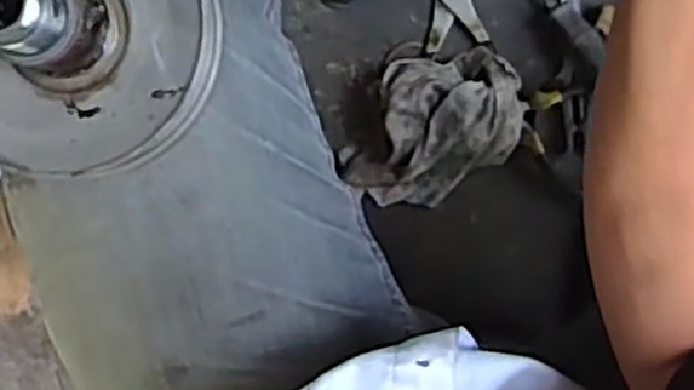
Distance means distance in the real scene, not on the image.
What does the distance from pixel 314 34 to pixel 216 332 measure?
18.55 inches

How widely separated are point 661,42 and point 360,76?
556mm

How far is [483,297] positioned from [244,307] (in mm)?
421

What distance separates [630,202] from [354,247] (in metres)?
0.20

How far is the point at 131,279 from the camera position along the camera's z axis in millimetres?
459

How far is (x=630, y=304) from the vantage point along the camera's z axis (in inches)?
15.16

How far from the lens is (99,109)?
426 mm

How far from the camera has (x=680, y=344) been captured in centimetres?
37.5

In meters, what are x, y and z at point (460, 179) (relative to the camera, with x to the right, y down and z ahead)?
(0.106, -0.014, 0.838)

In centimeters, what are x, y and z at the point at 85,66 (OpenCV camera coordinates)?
(-11.6, -5.8, 42.0)

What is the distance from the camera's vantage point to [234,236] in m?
0.47

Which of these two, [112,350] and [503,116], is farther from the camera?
[503,116]

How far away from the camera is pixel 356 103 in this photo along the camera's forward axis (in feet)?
2.84

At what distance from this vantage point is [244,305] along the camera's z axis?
47.7cm

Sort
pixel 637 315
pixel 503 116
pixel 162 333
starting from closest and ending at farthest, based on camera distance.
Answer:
pixel 637 315 → pixel 162 333 → pixel 503 116

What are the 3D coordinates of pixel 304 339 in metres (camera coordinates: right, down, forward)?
(-0.023, 0.079, 0.502)

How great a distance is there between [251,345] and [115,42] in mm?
169

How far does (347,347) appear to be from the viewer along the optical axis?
526 mm

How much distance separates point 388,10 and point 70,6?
1.680 feet

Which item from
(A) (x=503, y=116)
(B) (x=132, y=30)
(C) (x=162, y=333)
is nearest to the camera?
(B) (x=132, y=30)

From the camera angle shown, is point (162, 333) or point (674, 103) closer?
point (674, 103)

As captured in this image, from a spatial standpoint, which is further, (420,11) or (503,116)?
(420,11)

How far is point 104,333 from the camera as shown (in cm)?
47.6
